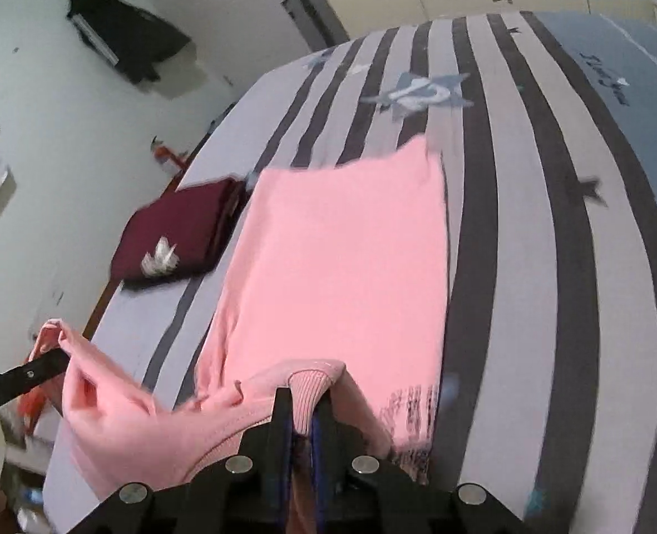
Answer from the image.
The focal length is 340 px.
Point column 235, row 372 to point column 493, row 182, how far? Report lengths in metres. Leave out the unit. 0.371
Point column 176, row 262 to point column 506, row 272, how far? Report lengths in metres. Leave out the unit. 0.462
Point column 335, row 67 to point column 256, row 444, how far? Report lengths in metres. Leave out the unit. 0.941
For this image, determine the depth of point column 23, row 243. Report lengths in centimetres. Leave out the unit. 119.4
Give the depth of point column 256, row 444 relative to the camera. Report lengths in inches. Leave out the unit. 3.1
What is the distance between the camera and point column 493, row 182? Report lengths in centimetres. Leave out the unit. 36.4
